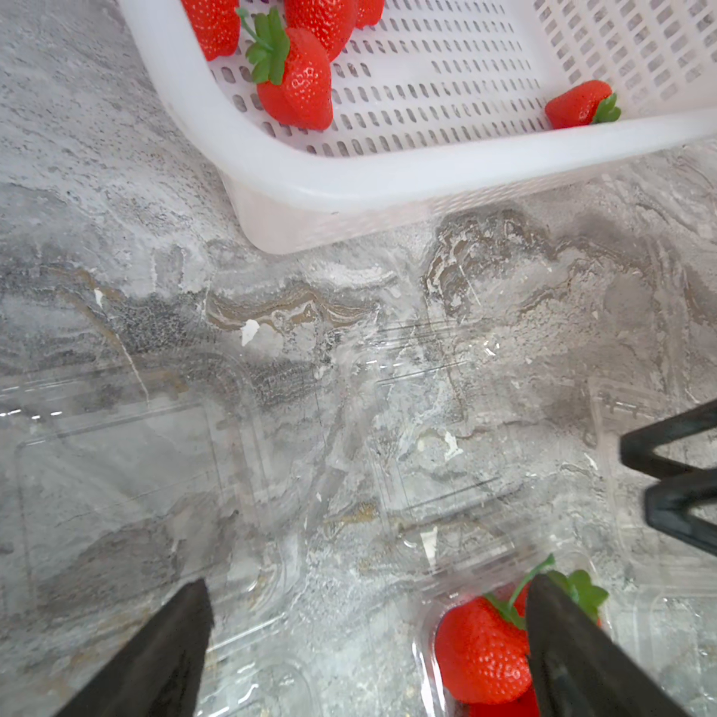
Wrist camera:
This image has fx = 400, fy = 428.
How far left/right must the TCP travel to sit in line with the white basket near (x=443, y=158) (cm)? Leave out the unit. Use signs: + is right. +2.5
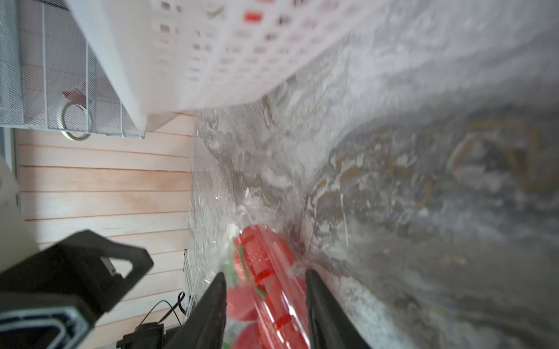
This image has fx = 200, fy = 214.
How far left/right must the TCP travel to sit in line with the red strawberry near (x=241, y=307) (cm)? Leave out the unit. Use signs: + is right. -1.7
